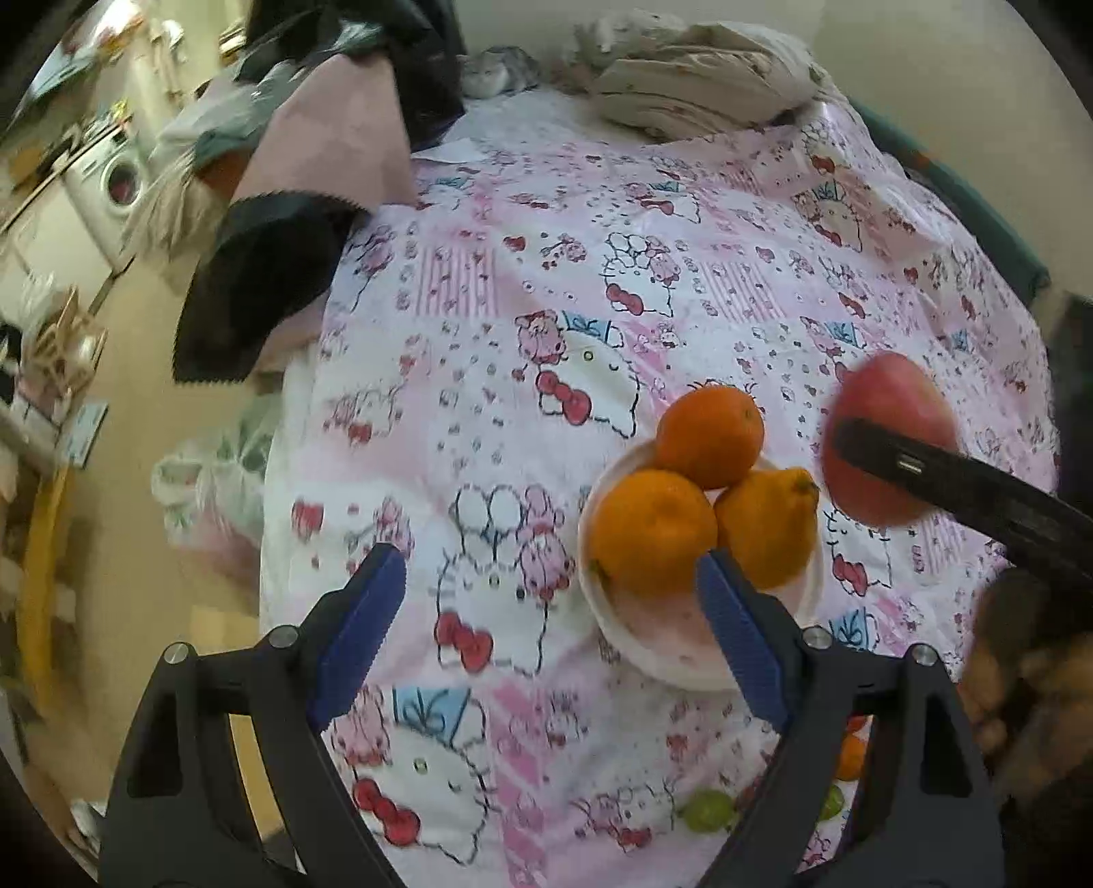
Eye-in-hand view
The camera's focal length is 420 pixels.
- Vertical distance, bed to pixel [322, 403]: 0 mm
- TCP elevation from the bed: 154 mm
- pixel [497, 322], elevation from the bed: 0 mm
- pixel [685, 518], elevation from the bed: 62 mm
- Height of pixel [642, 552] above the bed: 51 mm
